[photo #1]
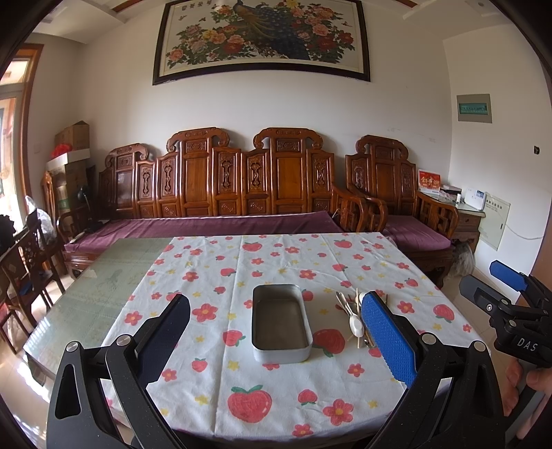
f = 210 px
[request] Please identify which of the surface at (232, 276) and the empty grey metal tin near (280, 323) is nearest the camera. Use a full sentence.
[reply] Between the surface at (232, 276) and the empty grey metal tin near (280, 323), the one that comes first in depth is the empty grey metal tin near (280, 323).
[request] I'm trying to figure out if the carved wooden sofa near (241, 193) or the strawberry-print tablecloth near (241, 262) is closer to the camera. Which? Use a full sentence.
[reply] In the comparison between the carved wooden sofa near (241, 193) and the strawberry-print tablecloth near (241, 262), the closer to the camera is the strawberry-print tablecloth.
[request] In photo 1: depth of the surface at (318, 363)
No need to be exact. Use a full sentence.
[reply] The camera is separated from the surface at (318, 363) by 376 millimeters.
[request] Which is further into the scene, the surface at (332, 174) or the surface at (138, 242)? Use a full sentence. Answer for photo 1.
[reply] Of the surface at (332, 174) and the surface at (138, 242), the one with the larger depth is the surface at (332, 174).
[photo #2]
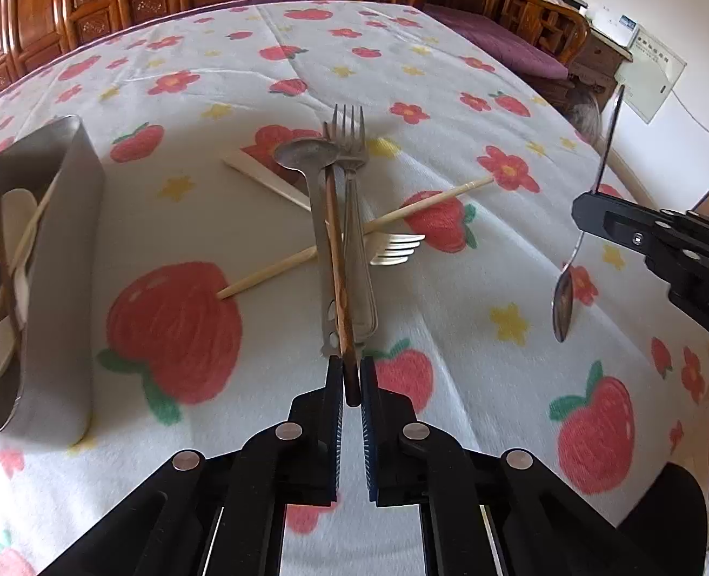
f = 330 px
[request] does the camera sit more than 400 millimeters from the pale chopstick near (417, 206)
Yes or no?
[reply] no
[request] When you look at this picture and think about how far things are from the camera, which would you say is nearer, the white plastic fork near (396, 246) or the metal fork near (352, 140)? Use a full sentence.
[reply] Looking at the white plastic fork near (396, 246) and the metal fork near (352, 140), the camera sits closer to the white plastic fork.
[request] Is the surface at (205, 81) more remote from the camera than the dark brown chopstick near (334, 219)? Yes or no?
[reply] yes
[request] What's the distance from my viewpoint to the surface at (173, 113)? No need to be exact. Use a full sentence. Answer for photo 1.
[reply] In camera coordinates, the surface at (173, 113) has a depth of 1363 millimeters.
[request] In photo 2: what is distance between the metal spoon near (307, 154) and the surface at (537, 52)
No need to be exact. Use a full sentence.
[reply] The estimated distance from the surface at (537, 52) to the metal spoon near (307, 154) is 1112 millimeters.
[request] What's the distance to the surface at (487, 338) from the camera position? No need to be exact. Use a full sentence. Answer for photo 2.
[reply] The camera is separated from the surface at (487, 338) by 166 millimeters.
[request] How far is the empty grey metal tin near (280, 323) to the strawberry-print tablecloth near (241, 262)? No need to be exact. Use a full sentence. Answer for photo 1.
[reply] The distance of the empty grey metal tin near (280, 323) from the strawberry-print tablecloth near (241, 262) is about 315 millimeters.
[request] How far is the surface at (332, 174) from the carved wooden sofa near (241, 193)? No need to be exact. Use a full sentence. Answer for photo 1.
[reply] As the crow flies, the surface at (332, 174) to the carved wooden sofa near (241, 193) is 701 millimeters.
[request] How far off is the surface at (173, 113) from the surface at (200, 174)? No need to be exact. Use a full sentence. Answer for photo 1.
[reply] The distance separating the surface at (200, 174) and the surface at (173, 113) is roughly 599 millimeters.
